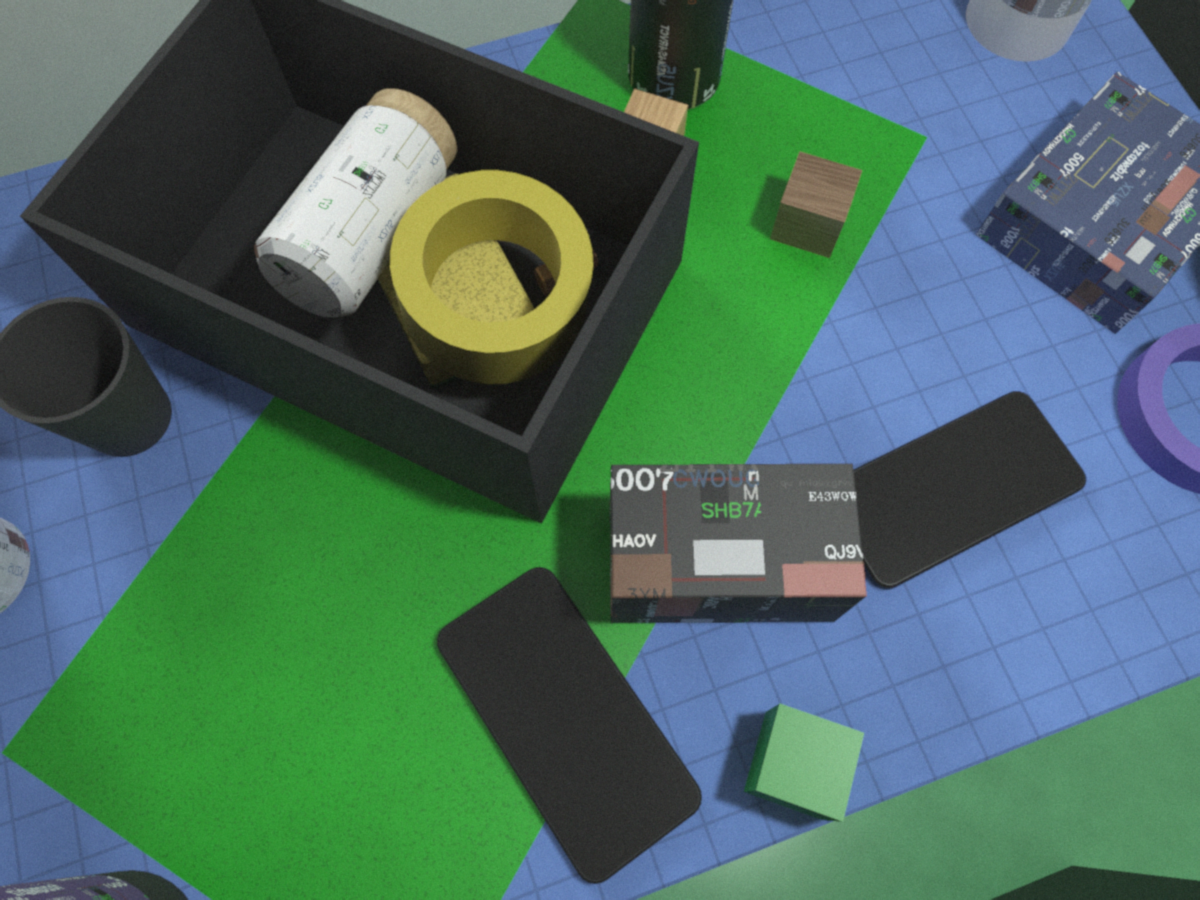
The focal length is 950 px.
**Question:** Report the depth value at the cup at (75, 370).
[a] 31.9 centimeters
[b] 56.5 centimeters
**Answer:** [b]

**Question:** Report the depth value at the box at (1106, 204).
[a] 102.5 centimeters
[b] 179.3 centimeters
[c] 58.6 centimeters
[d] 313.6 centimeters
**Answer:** [c]

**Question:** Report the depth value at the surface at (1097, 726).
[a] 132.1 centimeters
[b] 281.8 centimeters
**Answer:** [a]

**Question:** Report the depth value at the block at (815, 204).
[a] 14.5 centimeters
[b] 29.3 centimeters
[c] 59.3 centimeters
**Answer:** [c]

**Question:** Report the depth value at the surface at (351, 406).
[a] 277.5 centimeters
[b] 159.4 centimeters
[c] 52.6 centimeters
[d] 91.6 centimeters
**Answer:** [c]

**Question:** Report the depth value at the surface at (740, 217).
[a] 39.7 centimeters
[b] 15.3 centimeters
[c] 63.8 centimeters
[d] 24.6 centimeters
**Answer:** [c]

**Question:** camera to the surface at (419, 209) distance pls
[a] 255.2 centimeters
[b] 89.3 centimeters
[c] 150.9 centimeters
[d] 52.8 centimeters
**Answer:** [d]

